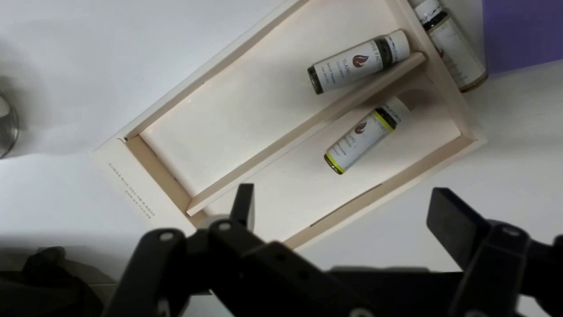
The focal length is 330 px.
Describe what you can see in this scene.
A pale wooden box with a divider sits at an angle on a white surface, with one small white-capped bottle in each compartment. Another bottle lies just outside the box, near a purple area in the top right corner. The dark fingers of a gripper reach in from the bottom edge.
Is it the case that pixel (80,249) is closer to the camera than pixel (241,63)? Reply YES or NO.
NO
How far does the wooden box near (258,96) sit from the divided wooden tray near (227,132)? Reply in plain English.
4.4 centimetres
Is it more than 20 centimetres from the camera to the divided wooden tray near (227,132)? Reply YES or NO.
YES
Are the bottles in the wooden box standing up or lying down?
They are lying down on their sides.
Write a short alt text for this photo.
A robot gripper above a divided wooden box holding small labelled bottles on a white surface.
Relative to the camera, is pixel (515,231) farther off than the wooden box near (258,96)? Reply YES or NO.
NO
